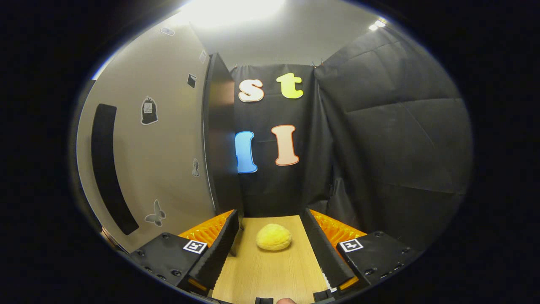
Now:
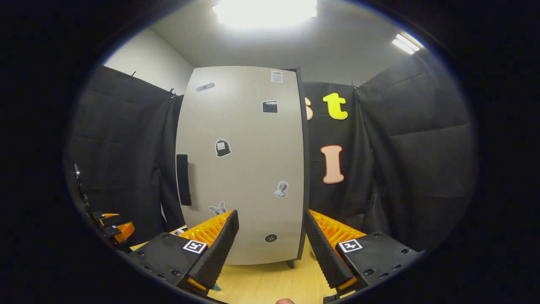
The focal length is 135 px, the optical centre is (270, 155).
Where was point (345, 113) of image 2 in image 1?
[300, 92]
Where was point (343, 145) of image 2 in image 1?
[297, 125]
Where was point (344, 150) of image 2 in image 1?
[298, 129]
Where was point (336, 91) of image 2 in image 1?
[292, 71]
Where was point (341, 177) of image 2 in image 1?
[295, 159]
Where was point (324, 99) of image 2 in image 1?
[277, 79]
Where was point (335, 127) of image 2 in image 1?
[287, 106]
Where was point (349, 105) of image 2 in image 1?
[306, 84]
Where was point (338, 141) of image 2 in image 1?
[291, 120]
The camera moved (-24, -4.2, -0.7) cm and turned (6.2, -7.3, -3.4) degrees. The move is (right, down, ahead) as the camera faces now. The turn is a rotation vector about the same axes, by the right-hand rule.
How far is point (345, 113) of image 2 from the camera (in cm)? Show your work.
Same point in image 1: (300, 92)
Lens distortion: too large to triangulate
Depth by eye ≈ 96.2 cm
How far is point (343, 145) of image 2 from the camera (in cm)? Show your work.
Same point in image 1: (297, 125)
Lens distortion: too large to triangulate
Depth by eye ≈ 92.9 cm
